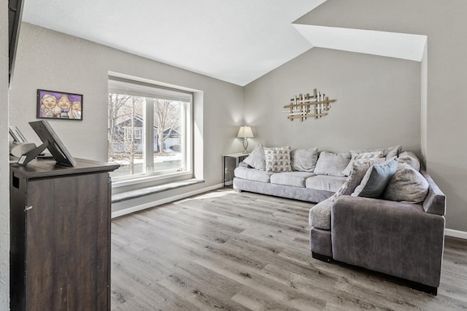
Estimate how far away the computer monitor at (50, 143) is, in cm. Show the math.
Opposite edges: (17, 162), (75, 162)
Real size ≈ 29.3 cm
Size in pixels = 75 − 17 = 58 px
Focal length ≈ 230 px
Depth = focal length × real size / size in pixels = 230 × 29.3 / 58 = 116.2 cm
